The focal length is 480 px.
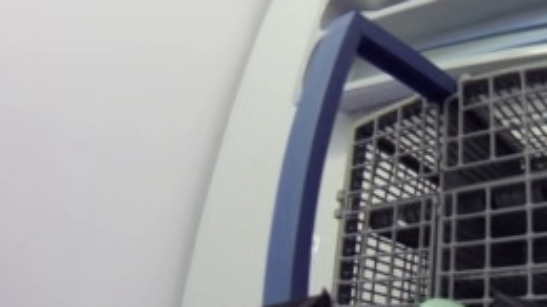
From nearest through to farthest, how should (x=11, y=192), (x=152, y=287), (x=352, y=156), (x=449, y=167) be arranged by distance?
(x=449, y=167), (x=352, y=156), (x=11, y=192), (x=152, y=287)

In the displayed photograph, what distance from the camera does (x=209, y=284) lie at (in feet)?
2.031

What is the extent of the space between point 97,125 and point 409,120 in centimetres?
48.9

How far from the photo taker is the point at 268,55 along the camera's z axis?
29.00 inches

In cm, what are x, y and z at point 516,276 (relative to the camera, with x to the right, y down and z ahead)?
(10.6, 5.5, 18.7)

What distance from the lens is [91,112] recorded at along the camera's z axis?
63.4 centimetres

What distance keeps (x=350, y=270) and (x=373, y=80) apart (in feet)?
0.684

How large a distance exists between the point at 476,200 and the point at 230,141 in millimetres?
529

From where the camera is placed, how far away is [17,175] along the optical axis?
56.0 cm

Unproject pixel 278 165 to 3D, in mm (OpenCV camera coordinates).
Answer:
(6, 14, 591)

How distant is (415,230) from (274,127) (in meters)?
0.402

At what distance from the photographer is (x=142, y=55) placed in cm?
69.1

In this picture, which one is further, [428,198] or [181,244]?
[181,244]

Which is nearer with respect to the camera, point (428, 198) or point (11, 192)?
point (428, 198)

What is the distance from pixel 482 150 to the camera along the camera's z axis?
0.232 m

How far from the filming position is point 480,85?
245mm

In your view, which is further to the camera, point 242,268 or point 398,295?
point 242,268

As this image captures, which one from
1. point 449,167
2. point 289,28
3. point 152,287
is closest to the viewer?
point 449,167

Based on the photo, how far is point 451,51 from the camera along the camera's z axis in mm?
433

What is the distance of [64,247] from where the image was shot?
1.923 feet

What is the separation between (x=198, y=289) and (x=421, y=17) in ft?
1.470

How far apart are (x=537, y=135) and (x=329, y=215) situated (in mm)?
285

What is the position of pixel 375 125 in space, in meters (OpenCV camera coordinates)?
(0.064, -0.018, 0.296)
